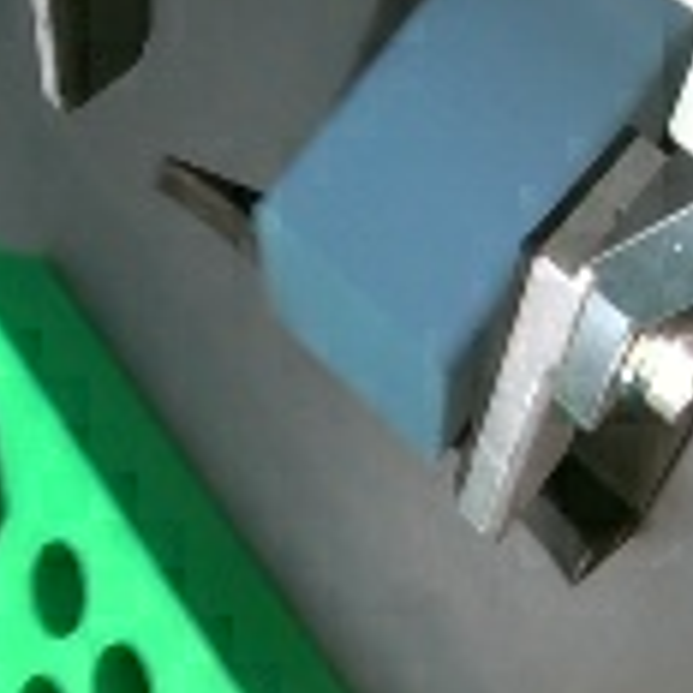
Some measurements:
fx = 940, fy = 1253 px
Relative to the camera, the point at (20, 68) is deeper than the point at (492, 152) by 14 centimeters.
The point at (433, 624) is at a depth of 27 centimeters.
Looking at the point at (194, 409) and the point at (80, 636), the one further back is the point at (194, 409).
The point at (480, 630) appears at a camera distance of 27 centimeters.
